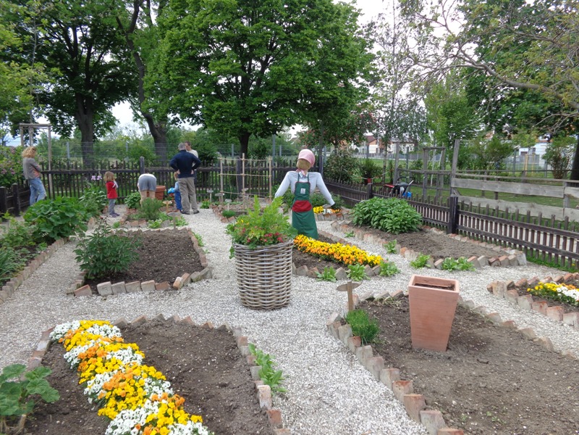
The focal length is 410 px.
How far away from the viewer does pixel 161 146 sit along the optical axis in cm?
2120

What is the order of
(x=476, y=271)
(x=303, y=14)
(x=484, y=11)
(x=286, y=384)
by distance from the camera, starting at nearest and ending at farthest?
(x=286, y=384)
(x=476, y=271)
(x=484, y=11)
(x=303, y=14)

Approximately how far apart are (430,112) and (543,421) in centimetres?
2334

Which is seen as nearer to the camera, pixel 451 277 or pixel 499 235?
pixel 451 277

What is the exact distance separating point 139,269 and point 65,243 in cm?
298

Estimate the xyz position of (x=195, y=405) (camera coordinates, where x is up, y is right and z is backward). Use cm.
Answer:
(-125, -63, -272)

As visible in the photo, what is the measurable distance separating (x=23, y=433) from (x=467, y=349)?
3381 millimetres

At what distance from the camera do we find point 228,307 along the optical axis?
16.2ft

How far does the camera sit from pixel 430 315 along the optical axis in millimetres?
3512

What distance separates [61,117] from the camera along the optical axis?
25766 mm

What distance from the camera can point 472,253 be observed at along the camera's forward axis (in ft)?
23.4

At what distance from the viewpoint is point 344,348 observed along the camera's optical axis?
379 centimetres

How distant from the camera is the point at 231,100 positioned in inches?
600

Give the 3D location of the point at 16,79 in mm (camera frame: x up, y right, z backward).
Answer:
(4438, -8795, -13148)

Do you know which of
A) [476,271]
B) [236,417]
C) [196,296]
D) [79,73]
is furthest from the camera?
[79,73]

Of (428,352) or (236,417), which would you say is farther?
(428,352)

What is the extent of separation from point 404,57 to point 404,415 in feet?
29.0

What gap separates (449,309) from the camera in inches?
136

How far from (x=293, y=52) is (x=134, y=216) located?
8.54m

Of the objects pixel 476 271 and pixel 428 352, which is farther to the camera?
pixel 476 271

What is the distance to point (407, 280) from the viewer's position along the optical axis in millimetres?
6043

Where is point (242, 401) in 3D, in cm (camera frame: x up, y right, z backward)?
(-125, -32, -278)

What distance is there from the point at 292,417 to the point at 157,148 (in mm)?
20211
